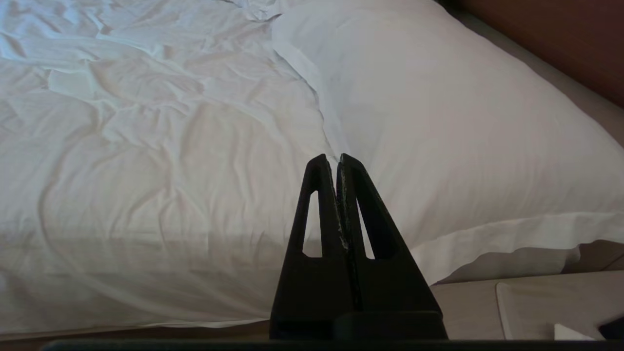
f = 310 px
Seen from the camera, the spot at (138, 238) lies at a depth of 17.0 inches.
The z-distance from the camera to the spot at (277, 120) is 24.0 inches.
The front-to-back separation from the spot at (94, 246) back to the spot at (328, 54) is 7.3 inches.
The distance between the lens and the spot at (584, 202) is 14.8 inches.
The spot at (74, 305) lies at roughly 18.2 inches from the camera.
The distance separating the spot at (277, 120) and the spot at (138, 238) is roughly 12.4 inches.
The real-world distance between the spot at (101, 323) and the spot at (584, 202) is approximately 27.7 inches.
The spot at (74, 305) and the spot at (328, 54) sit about 23.4 inches from each other.
